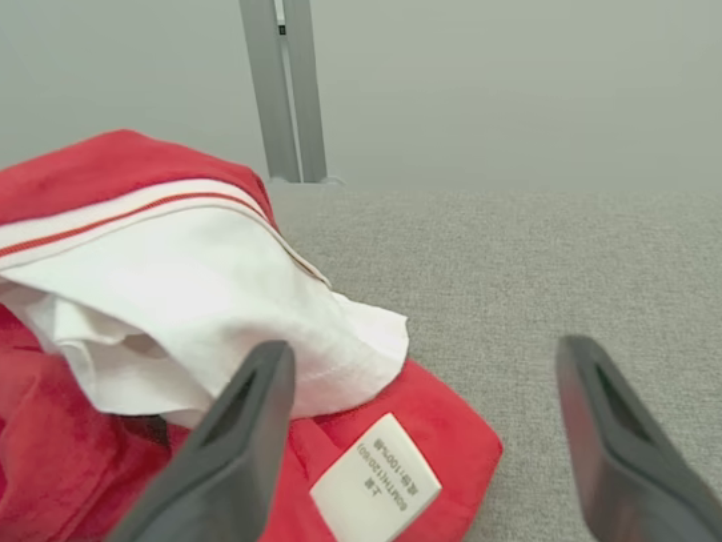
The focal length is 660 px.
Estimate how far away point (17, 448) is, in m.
0.174
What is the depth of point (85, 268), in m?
0.193
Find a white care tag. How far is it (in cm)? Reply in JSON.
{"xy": [380, 485], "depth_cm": 16.7}
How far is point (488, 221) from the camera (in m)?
0.410
